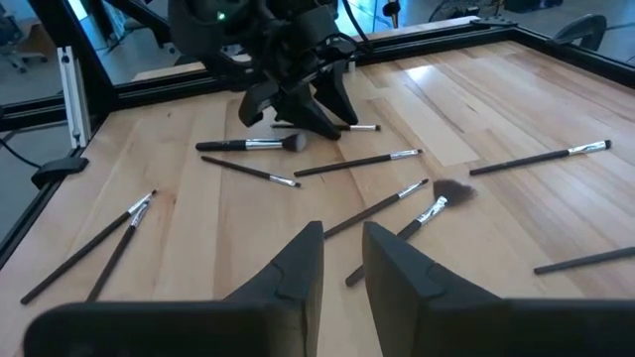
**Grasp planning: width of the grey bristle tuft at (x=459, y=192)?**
3.7 centimetres.

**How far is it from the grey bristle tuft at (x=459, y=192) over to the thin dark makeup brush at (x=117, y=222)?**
32.9 centimetres.

